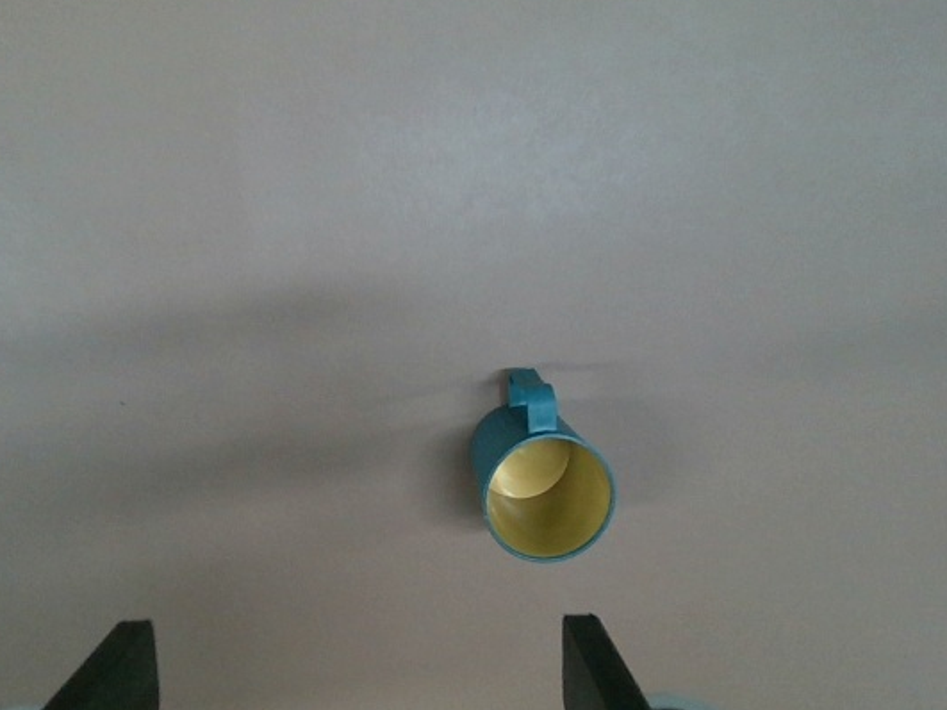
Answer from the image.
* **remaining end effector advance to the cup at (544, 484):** 34 centimeters
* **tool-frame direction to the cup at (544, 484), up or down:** down
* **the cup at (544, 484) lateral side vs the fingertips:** right
